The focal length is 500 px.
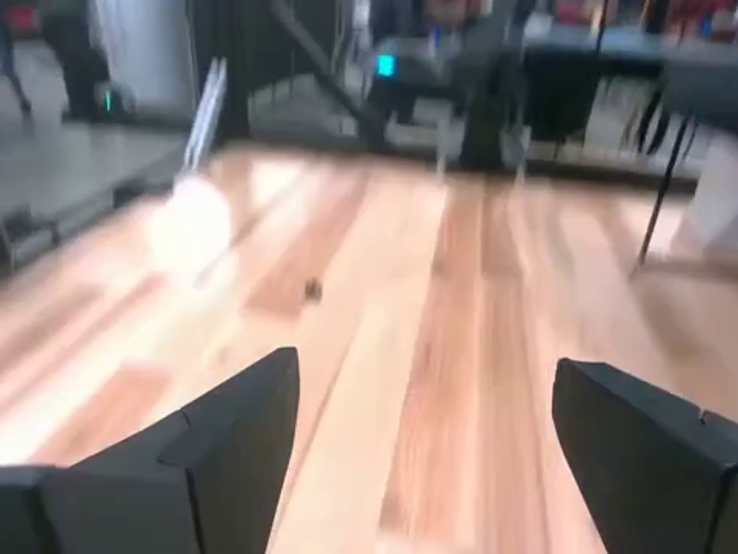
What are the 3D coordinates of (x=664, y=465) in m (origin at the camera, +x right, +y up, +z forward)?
(0.041, -0.026, 0.068)

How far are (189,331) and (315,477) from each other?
0.620 ft

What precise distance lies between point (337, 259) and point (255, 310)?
12.4 cm

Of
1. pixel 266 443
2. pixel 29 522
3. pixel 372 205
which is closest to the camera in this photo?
pixel 29 522

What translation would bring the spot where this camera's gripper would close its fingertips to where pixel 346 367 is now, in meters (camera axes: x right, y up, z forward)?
(-0.029, -0.051, 0.279)

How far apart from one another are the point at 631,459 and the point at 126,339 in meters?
0.40

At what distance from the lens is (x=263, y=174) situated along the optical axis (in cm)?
74.7

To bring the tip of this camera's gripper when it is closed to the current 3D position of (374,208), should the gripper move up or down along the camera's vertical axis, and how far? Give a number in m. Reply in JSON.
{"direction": "up", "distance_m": 0.111}

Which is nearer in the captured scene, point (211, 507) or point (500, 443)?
point (211, 507)

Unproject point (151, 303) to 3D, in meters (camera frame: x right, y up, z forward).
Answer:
(-0.196, -0.024, 0.450)

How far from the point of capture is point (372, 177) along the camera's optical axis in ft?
2.50

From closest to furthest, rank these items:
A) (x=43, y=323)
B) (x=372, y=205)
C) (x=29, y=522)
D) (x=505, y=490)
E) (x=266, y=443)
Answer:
(x=29, y=522)
(x=266, y=443)
(x=505, y=490)
(x=43, y=323)
(x=372, y=205)

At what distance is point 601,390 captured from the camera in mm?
83

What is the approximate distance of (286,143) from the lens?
80.1 centimetres

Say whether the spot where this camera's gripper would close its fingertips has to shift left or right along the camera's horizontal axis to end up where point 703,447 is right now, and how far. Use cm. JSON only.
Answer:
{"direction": "right", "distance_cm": 3.1}

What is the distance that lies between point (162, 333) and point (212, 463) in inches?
14.99

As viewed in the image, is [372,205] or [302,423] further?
[372,205]

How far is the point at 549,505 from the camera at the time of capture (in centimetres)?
28.1

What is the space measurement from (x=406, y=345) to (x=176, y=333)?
192mm

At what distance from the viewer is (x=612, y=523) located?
0.266 ft

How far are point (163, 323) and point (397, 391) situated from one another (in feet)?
0.68

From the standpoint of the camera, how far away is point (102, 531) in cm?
4.3

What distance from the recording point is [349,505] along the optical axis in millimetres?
272

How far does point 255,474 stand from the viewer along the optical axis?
79 mm

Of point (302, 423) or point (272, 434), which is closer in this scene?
point (272, 434)

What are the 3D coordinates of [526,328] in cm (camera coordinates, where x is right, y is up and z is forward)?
(14.3, -4.7, 45.2)

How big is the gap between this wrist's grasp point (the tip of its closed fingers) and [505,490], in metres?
0.22
